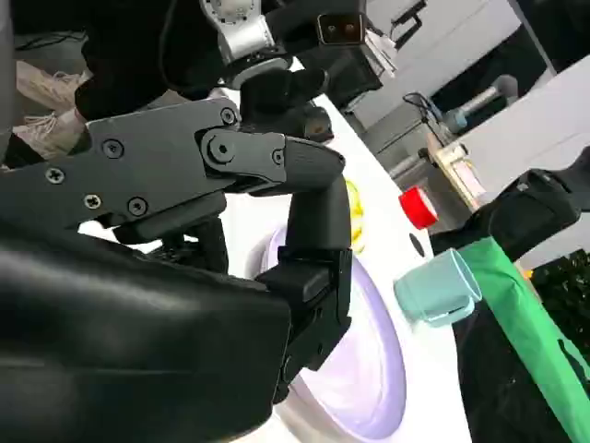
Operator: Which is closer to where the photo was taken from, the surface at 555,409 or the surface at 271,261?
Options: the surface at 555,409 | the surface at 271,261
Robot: the surface at 271,261
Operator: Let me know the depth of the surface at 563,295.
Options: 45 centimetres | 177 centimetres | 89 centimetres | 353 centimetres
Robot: 353 centimetres
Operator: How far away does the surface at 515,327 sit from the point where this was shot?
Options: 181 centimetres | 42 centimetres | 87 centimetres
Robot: 87 centimetres
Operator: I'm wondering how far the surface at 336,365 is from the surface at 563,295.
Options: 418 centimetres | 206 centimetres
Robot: 418 centimetres
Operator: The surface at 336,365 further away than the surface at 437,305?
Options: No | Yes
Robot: No
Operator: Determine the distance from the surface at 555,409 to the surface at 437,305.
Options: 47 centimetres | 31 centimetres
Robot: 47 centimetres
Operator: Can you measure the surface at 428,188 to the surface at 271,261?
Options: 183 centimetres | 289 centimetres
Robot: 183 centimetres
